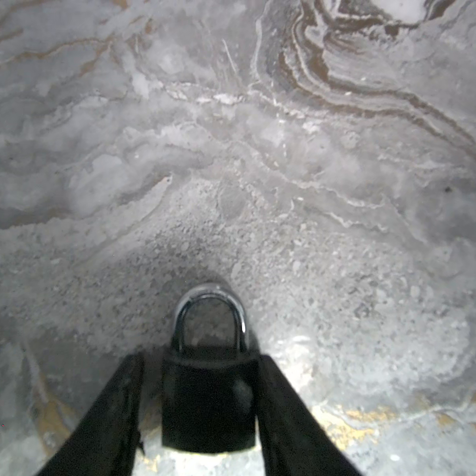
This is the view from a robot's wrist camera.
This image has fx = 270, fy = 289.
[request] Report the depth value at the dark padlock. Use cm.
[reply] 8.4 centimeters.
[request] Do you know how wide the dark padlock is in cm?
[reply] 3.1 centimeters.
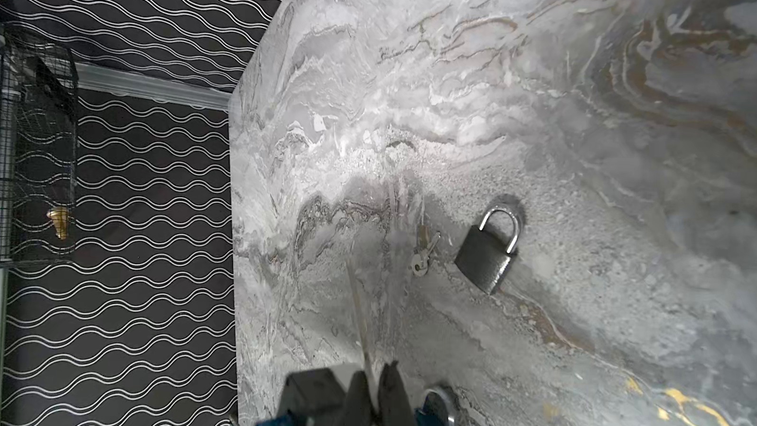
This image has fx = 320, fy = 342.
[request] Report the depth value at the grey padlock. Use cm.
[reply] 19.5 centimeters.
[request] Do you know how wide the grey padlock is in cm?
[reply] 3.1 centimeters.
